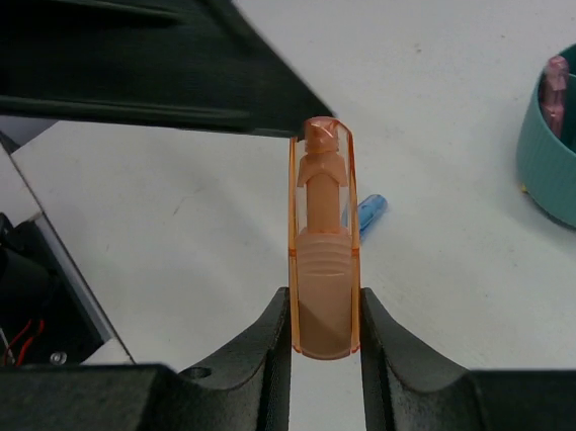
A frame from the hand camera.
- depth reading for the orange marker near x=322, y=240 (cm): 13.3
- physical length of the orange marker near x=322, y=240 (cm): 8.1
- the orange marker near x=322, y=240 span across (cm): 2.4
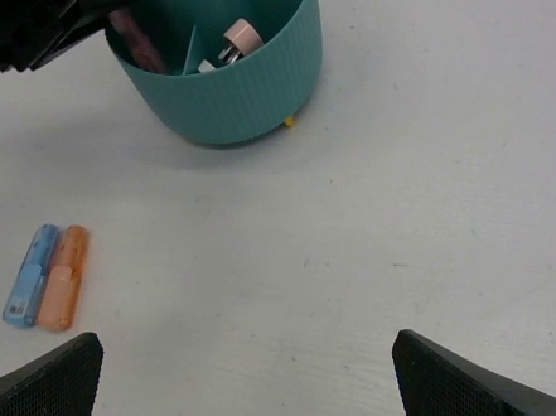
- depth reading for the orange marker near x=58, y=305 (cm): 36.4
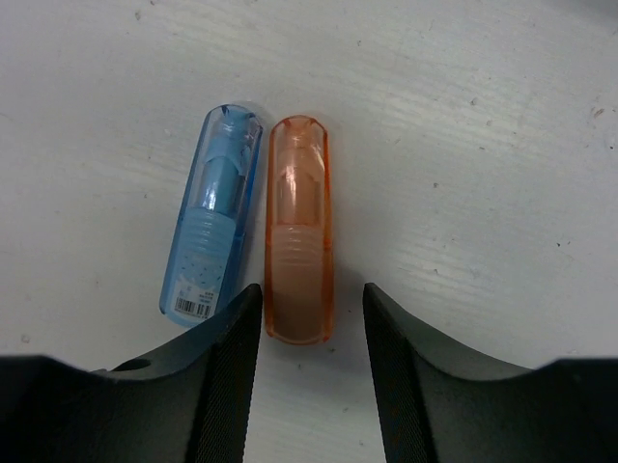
- depth reading for the orange marker near x=299, y=304 (cm): 14.0
